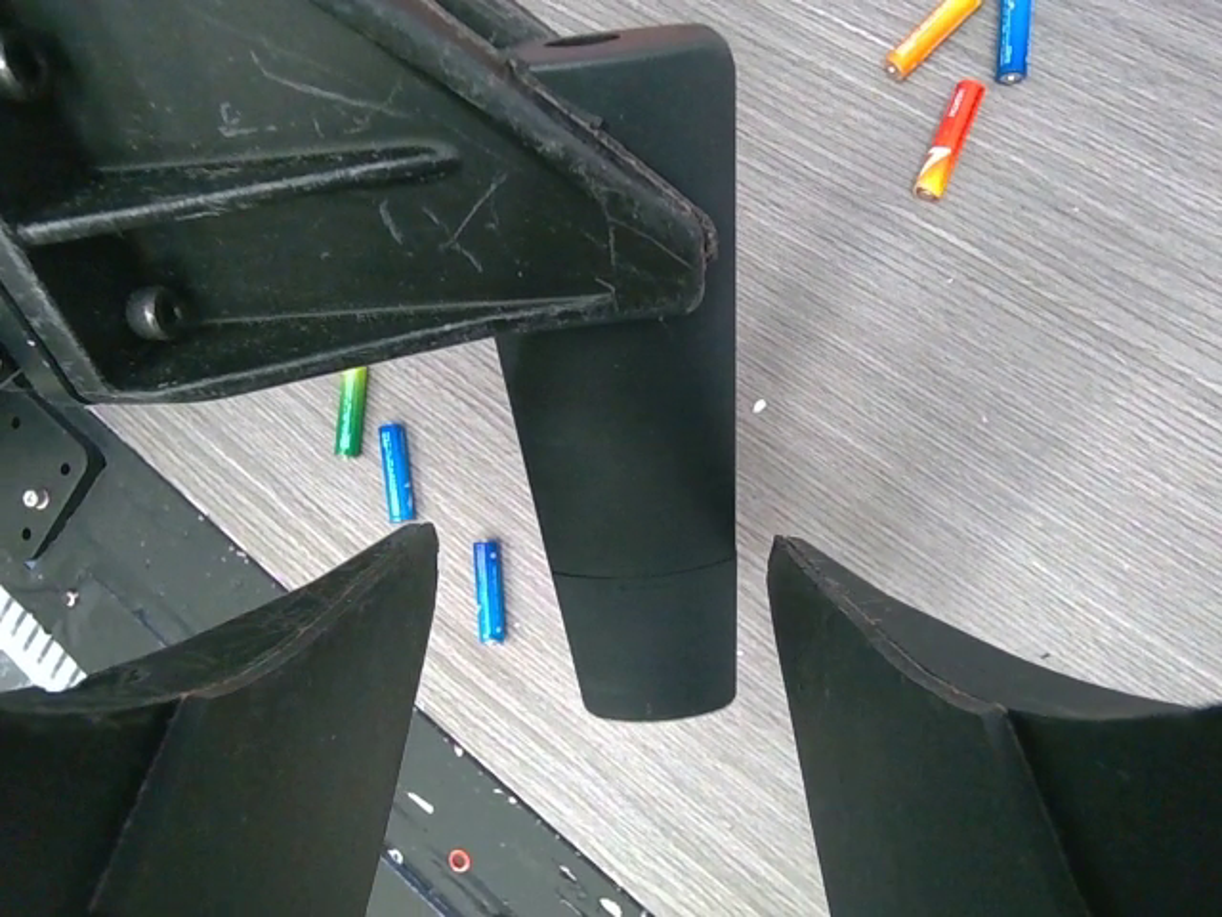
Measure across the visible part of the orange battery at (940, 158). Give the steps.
True size: about 4.4 cm
Opposite edges: (924, 200), (972, 81)
Size in pixels = sqrt((972 - 924)^2 + (200 - 81)^2) = 128 px
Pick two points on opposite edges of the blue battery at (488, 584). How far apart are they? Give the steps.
True size: about 4.1 cm
Opposite edges: (486, 543), (492, 642)
Size in pixels = sqrt((492 - 486)^2 + (642 - 543)^2) = 99 px
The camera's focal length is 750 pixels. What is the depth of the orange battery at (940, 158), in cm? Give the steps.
Distance from the camera = focal length * true size / size in pixels = 750 * 4.4 / 128 = 25.8 cm
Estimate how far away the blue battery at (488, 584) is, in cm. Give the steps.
Distance from the camera = focal length * true size / size in pixels = 750 * 4.1 / 99 = 31.1 cm
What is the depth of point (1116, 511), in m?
0.262
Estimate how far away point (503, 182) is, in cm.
9.1
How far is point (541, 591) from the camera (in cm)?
31.3
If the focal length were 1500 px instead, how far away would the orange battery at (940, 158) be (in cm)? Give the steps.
Distance from the camera = focal length * true size / size in pixels = 1500 * 4.4 / 128 = 51.6 cm
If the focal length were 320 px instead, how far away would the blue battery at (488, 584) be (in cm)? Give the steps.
Distance from the camera = focal length * true size / size in pixels = 320 * 4.1 / 99 = 13.3 cm
